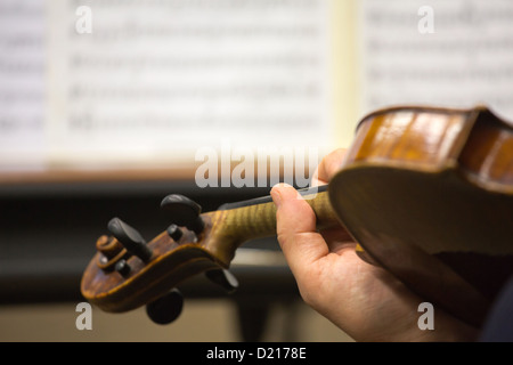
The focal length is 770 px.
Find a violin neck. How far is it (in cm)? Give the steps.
Pixel: (260, 220)
Opposite edges: (209, 240), (328, 200)
Span in pixels = √((328 − 209)² + (240 − 200)²) = 126 px
Actual span ≈ 8.1 cm
Depth = focal length × actual span ÷ span in pixels = 770 × 8.1 ÷ 126 = 49.5 cm
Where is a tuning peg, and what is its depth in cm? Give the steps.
Pixel: (130, 238)
Opposite edges: (111, 220), (149, 258)
Span in pixels = √((149 − 111)² + (258 − 220)²) = 54 px
Actual span ≈ 3.5 cm
Depth = focal length × actual span ÷ span in pixels = 770 × 3.5 ÷ 54 = 49.9 cm
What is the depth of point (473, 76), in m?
0.75
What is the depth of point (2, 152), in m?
0.77
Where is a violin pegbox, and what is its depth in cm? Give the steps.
Pixel: (154, 262)
Opposite edges: (83, 294), (211, 233)
Span in pixels = √((211 − 83)² + (294 − 233)²) = 142 px
Actual span ≈ 9.6 cm
Depth = focal length × actual span ÷ span in pixels = 770 × 9.6 ÷ 142 = 52.1 cm
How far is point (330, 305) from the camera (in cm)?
46.0
